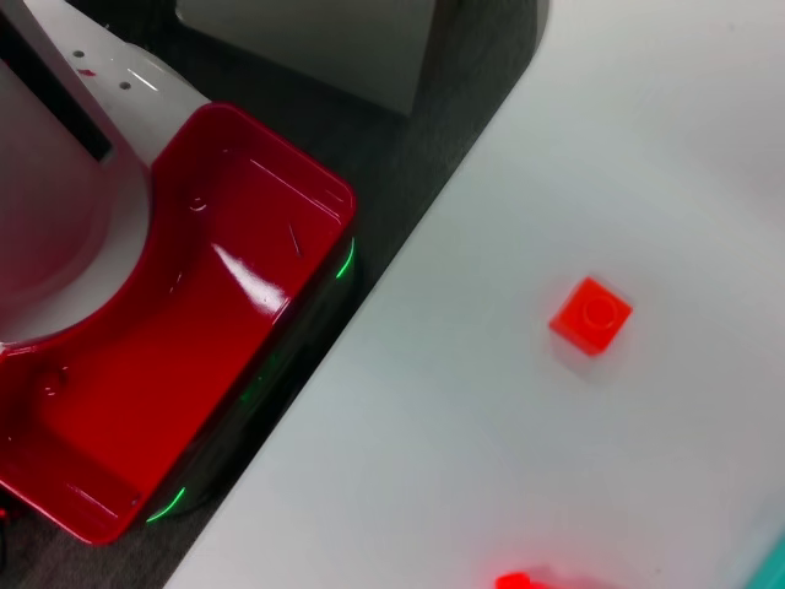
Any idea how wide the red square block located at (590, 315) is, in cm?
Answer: 1.6 centimetres
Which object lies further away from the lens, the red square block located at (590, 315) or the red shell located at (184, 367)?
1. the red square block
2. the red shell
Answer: 2
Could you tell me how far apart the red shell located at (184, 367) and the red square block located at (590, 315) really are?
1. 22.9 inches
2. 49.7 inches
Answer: 1
